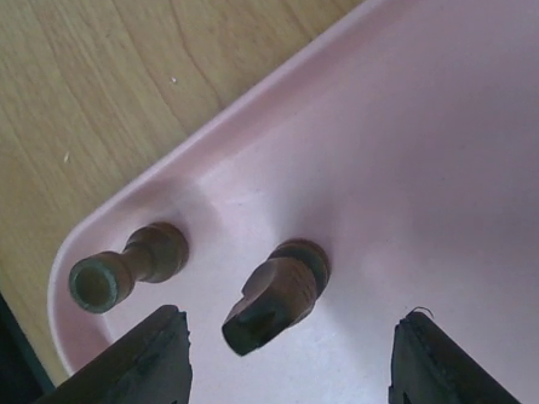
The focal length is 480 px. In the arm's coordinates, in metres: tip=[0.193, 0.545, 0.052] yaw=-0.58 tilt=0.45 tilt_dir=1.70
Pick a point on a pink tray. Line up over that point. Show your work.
Pink tray: pixel (471, 140)
Spot straight below the gripper: (299, 329)
Offset right in the image ≈ 0.032 m
Offset up in the image ≈ 0.038 m
Image right, in the arm's axes = (cos(yaw), sin(yaw)) = (cos(-0.58), sin(-0.58)) = (0.836, -0.548)
Image up, in the arm's axes = (-sin(yaw), cos(yaw)) = (0.548, 0.836)
Move = offset right × image right + offset up × image up = 0.032 × (0.836, -0.548) + 0.038 × (0.548, 0.836) = (0.048, 0.014) m
New position = tip + move = (0.193, 0.545) + (0.048, 0.014) = (0.241, 0.559) m
Length of the move = √(0.048² + 0.014²) = 0.050 m
Lined up before moving (within 0.02 m)? 0.050 ≥ 0.02, so no
